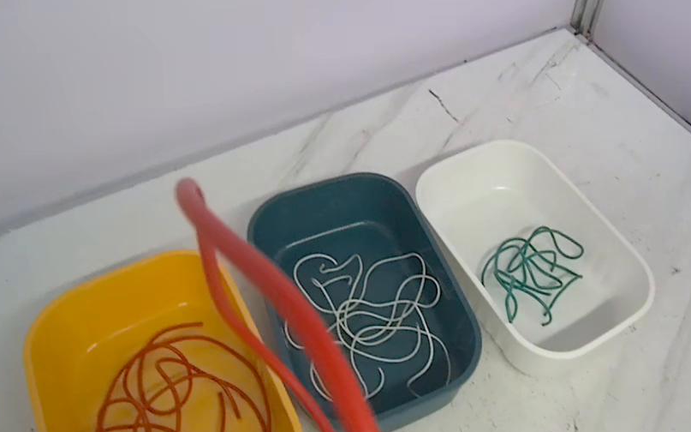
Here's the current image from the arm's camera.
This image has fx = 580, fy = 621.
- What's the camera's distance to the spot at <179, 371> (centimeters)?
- 55.2 centimeters.
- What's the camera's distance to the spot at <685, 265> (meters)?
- 0.595 meters.
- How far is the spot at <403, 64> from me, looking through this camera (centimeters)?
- 81.8 centimeters.
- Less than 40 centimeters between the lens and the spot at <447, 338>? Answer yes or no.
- No.
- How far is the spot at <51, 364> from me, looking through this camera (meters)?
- 0.525 meters.
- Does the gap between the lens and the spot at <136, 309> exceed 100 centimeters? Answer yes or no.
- No.
